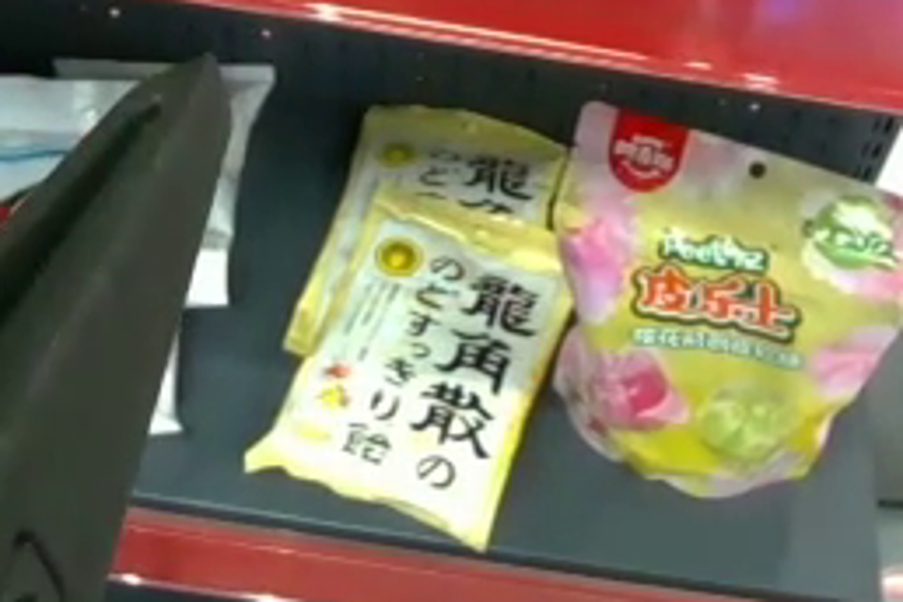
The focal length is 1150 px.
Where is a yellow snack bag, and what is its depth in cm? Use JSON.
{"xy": [442, 330], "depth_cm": 63.2}
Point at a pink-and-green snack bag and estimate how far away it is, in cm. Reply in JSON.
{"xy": [740, 295], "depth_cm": 53.6}
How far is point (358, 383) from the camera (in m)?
0.60
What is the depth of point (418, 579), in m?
0.58
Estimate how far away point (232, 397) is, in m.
0.62
